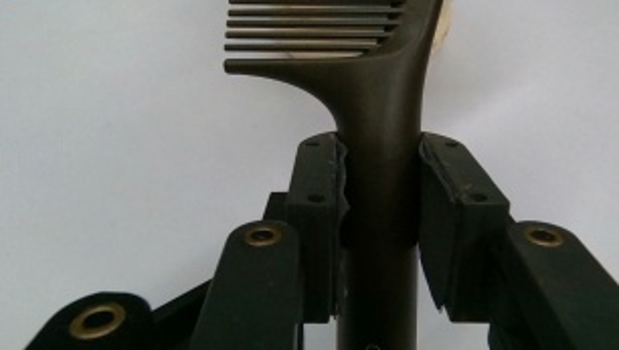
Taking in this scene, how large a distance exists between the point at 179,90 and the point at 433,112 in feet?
0.45

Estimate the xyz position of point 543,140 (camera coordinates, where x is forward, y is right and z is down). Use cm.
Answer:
(22.0, 12.3, -1.8)

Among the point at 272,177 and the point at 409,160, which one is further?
the point at 272,177

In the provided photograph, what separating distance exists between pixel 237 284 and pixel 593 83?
0.859ft

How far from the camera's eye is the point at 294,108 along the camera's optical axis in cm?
23.3

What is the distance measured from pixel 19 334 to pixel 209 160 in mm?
99

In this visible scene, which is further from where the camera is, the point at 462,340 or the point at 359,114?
the point at 462,340

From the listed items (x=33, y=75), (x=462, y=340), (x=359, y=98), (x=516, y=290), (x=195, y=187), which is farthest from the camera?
(x=33, y=75)

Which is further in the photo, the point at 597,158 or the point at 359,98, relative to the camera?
the point at 597,158

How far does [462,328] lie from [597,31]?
0.23 meters

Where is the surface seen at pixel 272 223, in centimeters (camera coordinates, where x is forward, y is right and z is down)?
(7.7, -0.6, 0.8)

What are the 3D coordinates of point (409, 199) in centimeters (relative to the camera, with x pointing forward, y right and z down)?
(9.7, 2.3, 0.5)

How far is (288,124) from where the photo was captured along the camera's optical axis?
0.23 m

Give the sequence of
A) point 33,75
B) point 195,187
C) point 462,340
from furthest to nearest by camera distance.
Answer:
point 33,75 > point 195,187 > point 462,340

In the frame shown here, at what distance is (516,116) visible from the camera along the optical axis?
23.0 centimetres

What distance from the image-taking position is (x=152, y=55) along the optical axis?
0.26 metres

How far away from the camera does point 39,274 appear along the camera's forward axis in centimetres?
18.4

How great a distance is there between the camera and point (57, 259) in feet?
0.62

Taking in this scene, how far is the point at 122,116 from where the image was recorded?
0.758 feet

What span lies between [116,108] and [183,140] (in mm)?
42

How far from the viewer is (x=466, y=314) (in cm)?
8.0

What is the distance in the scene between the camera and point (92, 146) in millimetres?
220

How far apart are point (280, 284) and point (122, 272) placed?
0.469 feet
